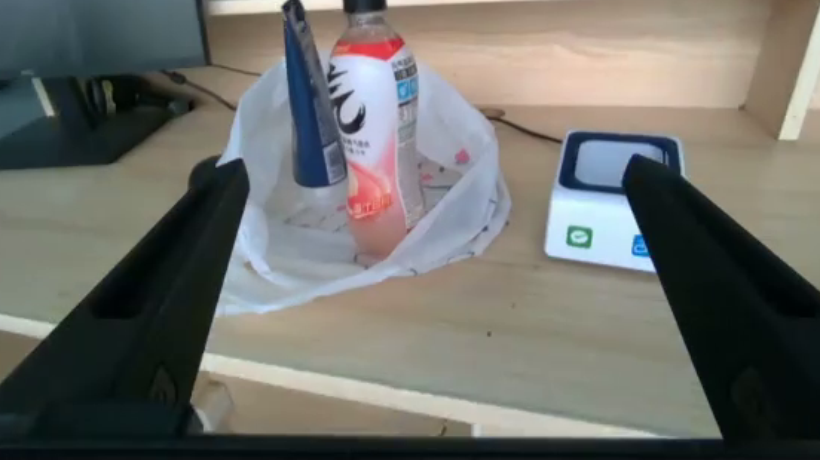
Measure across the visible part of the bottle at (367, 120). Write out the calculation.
True span: about 5.6 cm
Endpoints: (338, 125), (416, 113)
Span in pixels = sqrt((416 - 338)^2 + (125 - 113)^2) = 79 px
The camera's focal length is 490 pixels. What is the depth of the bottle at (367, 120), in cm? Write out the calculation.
Distance from the camera = focal length * true span / span in pixels = 490 * 5.6 / 79 = 34.7 cm
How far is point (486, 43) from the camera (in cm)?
70.9
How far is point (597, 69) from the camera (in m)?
0.690
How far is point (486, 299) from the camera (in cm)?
37.1
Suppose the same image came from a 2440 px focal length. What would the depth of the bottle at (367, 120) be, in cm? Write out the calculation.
Distance from the camera = focal length * true span / span in pixels = 2440 * 5.6 / 79 = 173.0 cm
